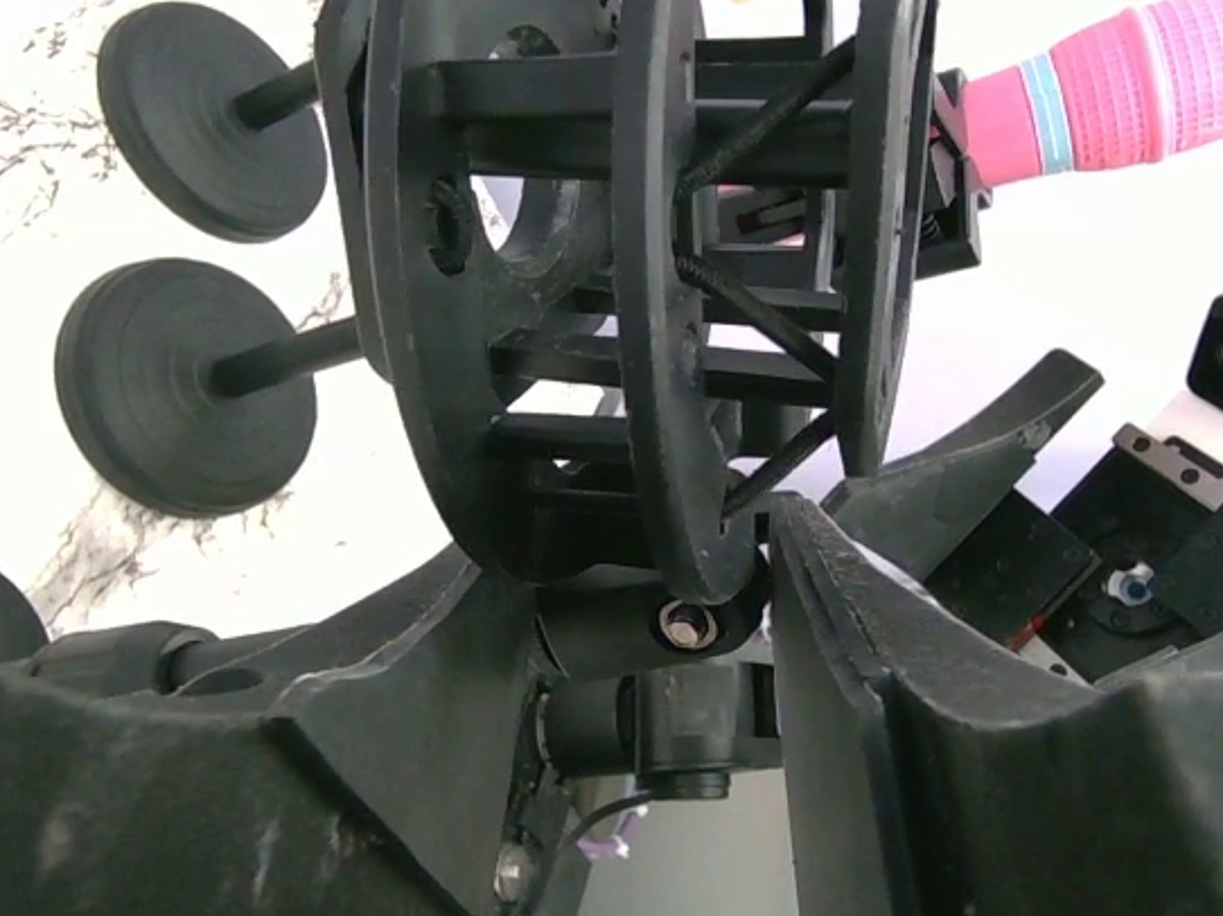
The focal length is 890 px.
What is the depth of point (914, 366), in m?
0.701
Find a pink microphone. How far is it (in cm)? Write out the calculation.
Position in the image: (1172, 75)
Edge pixels: (1103, 21), (1153, 161)
Size in the image = sqrt((1153 - 1103)^2 + (161 - 21)^2) = 149 px
Physical size ≈ 4.3 cm
Distance from the camera = focal length * physical size / size in the image = 890 * 4.3 / 149 = 25.7 cm
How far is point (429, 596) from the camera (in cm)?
9.8
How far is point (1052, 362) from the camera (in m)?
0.323
